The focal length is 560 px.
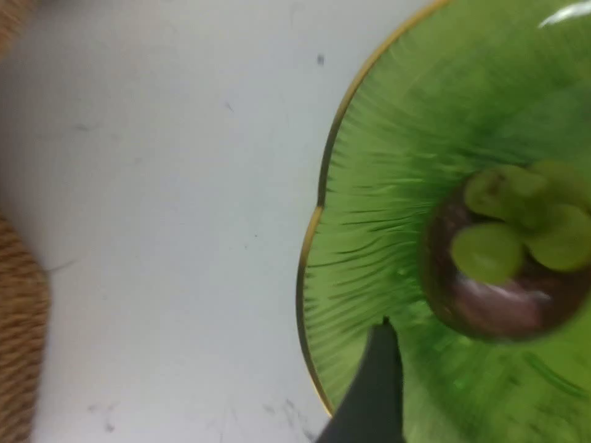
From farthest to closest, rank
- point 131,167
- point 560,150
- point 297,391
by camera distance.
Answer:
1. point 131,167
2. point 297,391
3. point 560,150

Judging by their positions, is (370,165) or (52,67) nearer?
(370,165)

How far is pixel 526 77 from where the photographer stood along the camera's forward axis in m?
0.203

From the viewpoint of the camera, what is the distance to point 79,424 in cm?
26.3

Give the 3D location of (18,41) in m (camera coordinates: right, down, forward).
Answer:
(-0.133, -0.087, 0.284)

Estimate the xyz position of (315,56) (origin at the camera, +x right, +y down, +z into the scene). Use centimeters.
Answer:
(0.9, -7.1, 24.2)

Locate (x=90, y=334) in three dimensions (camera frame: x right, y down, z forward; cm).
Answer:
(-9.4, 5.2, 26.4)

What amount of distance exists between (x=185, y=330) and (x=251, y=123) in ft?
0.315

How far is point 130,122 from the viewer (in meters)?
0.265

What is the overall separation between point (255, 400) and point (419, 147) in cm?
12.7

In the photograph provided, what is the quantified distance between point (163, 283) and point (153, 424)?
2.45 inches

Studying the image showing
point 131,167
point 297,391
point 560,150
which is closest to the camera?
point 560,150

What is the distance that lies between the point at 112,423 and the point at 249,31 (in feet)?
0.610

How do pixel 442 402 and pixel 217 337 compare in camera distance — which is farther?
pixel 217 337

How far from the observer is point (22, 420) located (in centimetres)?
26.5

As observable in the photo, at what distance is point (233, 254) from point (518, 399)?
0.131 m

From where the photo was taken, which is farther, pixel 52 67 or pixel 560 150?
pixel 52 67

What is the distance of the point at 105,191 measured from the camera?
10.50 inches

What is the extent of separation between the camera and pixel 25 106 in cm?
28.1

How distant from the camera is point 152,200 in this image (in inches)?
10.22

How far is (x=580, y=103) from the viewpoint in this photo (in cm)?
20.5

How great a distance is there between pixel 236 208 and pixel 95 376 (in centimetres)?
10.1

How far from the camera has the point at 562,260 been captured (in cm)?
19.0
